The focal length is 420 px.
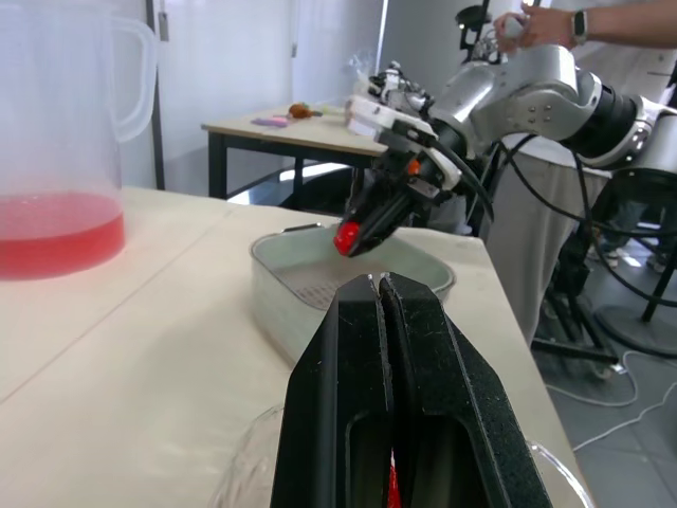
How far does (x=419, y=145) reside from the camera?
0.32 metres

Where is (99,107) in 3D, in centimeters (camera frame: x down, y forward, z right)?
(-15.7, 43.9, -25.5)

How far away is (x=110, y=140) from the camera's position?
18.33 inches

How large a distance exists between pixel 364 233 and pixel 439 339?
290mm

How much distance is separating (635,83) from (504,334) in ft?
2.56

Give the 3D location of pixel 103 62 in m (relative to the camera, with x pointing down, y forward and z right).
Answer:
(-0.201, 0.430, -0.247)

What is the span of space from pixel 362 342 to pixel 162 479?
23.6 centimetres

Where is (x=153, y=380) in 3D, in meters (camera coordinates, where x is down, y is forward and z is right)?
(0.096, 0.316, -0.142)

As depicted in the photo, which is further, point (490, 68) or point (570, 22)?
point (570, 22)

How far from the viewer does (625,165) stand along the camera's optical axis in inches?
13.35

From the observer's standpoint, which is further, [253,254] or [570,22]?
[570,22]

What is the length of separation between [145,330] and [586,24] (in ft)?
2.93

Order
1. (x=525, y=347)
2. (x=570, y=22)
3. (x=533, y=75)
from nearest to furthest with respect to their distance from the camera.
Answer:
(x=533, y=75) < (x=525, y=347) < (x=570, y=22)

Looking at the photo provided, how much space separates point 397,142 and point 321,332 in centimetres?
26.9

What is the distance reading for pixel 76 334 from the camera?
1.167 ft

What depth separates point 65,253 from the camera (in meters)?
0.43

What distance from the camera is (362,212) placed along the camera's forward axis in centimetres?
35.4

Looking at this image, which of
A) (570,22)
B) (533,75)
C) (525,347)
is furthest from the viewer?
(570,22)

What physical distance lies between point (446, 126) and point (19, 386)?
1.260ft

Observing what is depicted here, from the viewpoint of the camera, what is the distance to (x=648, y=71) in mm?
857

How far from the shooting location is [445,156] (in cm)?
31.7

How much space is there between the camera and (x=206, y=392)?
31.0 centimetres

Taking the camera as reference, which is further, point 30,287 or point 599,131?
point 30,287
